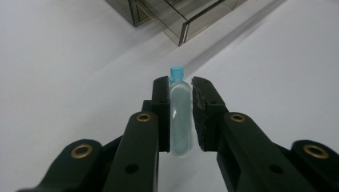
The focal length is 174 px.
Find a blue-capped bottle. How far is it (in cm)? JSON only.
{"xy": [180, 116], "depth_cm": 10.1}
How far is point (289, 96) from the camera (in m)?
0.179
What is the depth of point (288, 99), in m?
0.178
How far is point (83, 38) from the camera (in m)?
0.211
